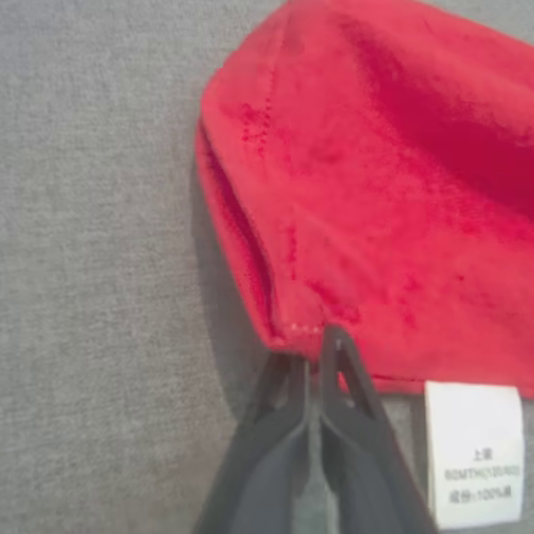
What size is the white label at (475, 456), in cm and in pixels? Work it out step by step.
True size ≈ 3.3 cm
Endpoints: (473, 385), (477, 527)
Size in the image = √((477 − 473)² + (527 − 385)²) = 142 px
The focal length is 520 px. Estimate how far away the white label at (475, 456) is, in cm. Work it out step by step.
Distance from the camera = focal length × true size ÷ size in the image = 520 × 3.3 ÷ 142 = 12.1 cm
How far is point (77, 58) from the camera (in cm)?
15.4
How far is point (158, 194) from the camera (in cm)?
13.8
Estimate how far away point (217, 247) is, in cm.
13.6
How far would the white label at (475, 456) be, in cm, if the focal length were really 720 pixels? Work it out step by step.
Distance from the camera = focal length × true size ÷ size in the image = 720 × 3.3 ÷ 142 = 16.7 cm
